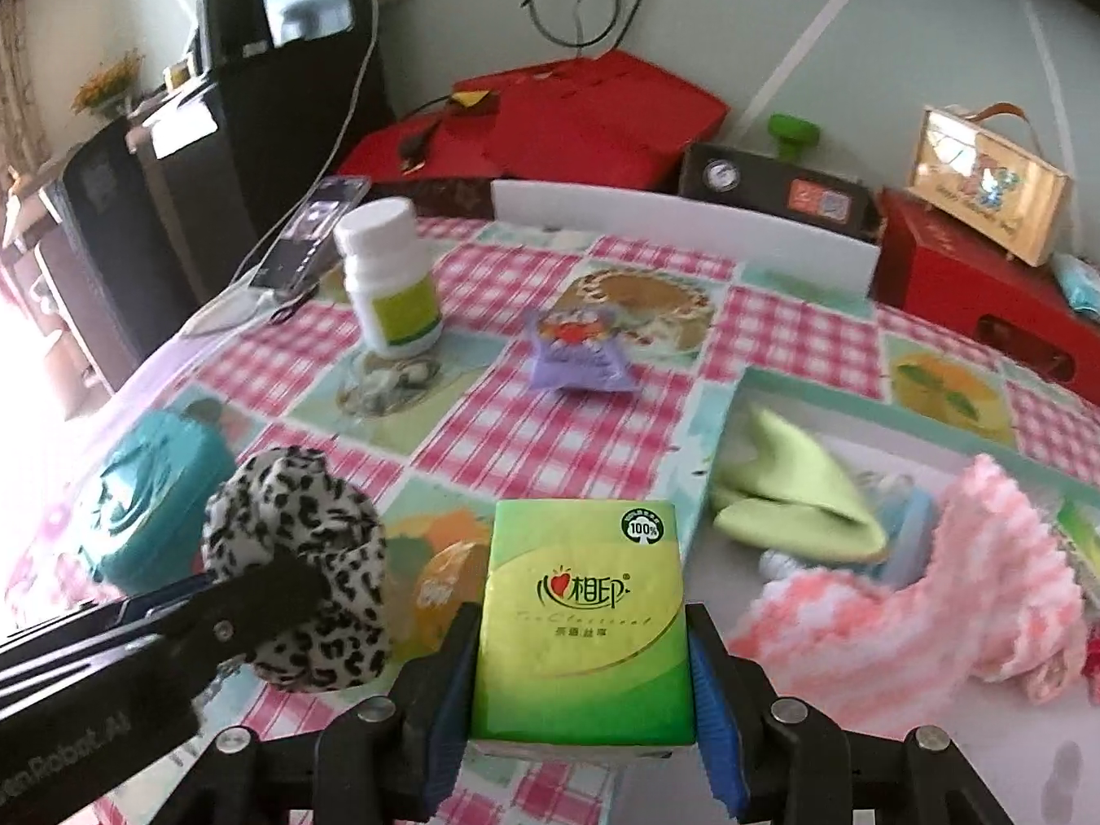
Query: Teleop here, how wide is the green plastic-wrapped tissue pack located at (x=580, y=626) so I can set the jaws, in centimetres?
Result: 4.4 centimetres.
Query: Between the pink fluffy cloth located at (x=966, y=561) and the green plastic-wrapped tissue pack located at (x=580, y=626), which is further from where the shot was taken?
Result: The pink fluffy cloth.
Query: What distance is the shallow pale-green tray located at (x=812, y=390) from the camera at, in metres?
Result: 0.243 metres.
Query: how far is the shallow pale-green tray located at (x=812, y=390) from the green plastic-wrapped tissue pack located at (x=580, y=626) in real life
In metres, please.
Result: 0.205 metres.
